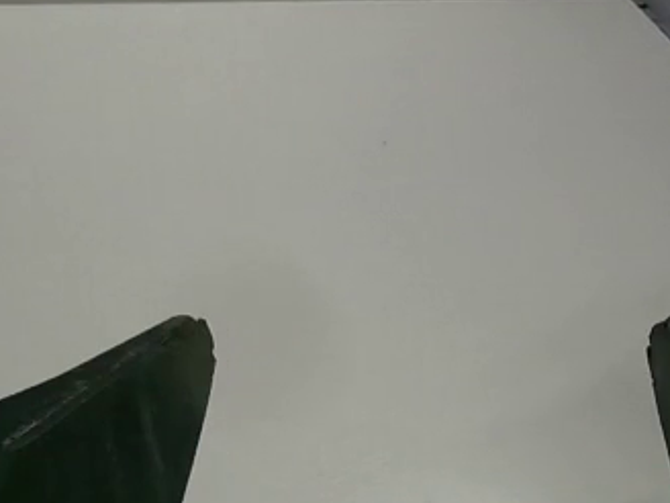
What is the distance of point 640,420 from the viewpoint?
0.517m

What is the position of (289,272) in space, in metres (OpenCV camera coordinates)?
(-0.028, 0.014, 0.529)

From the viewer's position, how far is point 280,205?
568mm

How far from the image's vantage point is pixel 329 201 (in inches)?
22.82

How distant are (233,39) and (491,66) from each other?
0.796 feet

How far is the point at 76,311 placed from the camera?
479 mm

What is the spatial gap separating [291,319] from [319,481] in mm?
106

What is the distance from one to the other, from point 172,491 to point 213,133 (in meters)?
0.485

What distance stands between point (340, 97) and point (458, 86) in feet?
0.394

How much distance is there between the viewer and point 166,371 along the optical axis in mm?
131

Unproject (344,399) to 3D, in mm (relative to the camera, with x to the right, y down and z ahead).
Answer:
(7, 87, 478)

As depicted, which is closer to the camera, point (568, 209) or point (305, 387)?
point (305, 387)

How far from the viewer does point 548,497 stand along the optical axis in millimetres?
466

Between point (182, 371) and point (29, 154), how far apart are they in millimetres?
451

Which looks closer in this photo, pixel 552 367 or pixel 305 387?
pixel 305 387

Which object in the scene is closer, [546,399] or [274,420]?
[274,420]

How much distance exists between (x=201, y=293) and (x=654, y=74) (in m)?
0.577

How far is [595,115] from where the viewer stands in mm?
742

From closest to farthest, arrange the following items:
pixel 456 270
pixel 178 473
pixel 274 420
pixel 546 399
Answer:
1. pixel 178 473
2. pixel 274 420
3. pixel 546 399
4. pixel 456 270

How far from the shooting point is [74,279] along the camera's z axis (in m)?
0.493

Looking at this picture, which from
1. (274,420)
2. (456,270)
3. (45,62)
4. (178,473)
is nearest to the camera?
(178,473)

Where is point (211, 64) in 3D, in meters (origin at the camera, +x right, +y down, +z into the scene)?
(-0.096, -0.148, 0.653)

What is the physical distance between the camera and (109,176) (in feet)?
1.805
